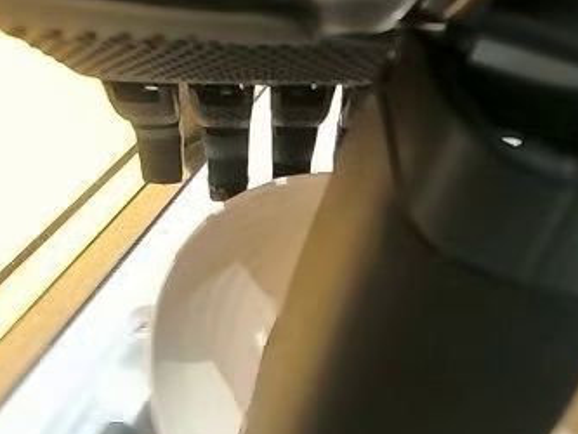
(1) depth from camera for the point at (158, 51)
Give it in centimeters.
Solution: It's about 7 centimeters away.
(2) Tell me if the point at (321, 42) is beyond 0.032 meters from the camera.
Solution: yes
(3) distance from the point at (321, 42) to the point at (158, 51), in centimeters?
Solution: It's about 2 centimeters.
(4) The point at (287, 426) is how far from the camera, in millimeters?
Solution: Roughly 71 millimeters.
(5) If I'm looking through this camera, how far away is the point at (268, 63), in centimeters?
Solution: Estimated at 8 centimeters.
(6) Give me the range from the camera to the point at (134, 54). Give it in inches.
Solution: Its depth is about 3 inches.
